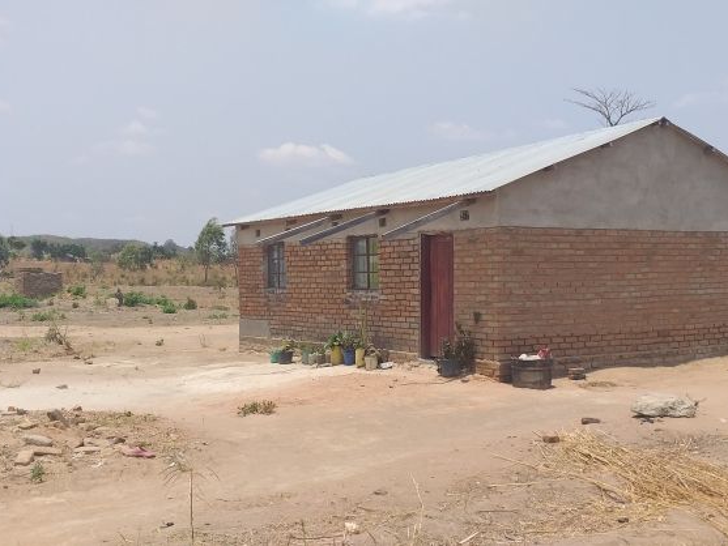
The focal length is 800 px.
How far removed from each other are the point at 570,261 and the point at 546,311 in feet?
2.85

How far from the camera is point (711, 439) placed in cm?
751

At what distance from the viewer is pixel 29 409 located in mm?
10076

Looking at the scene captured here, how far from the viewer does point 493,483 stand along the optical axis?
6.23 metres

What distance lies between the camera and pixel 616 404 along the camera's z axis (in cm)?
930

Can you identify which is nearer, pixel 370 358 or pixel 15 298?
pixel 370 358

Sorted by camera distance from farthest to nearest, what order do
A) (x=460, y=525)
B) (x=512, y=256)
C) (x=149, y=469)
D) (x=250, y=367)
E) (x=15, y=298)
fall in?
(x=15, y=298), (x=250, y=367), (x=512, y=256), (x=149, y=469), (x=460, y=525)

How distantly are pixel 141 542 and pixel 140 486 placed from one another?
152cm

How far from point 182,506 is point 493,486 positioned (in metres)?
2.33

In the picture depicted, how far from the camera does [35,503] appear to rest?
19.8 feet

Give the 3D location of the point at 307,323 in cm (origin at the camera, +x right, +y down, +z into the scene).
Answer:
(-106, 95, 1530)

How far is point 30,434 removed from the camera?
7656mm

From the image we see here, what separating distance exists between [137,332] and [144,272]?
91.0 ft

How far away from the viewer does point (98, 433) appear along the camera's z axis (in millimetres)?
8068

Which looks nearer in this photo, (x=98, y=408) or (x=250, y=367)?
(x=98, y=408)

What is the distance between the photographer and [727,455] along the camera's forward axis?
6.99 meters

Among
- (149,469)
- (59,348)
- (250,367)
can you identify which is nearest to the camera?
(149,469)

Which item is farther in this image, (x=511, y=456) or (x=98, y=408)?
(x=98, y=408)

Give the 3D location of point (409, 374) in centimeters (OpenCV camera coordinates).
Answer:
(69, 152, 1204)

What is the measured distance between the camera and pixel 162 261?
60.9 meters

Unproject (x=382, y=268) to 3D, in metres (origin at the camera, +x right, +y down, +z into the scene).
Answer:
(0.31, -0.08, 13.25)

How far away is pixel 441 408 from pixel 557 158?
4.35 m

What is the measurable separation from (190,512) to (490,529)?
2.07 meters
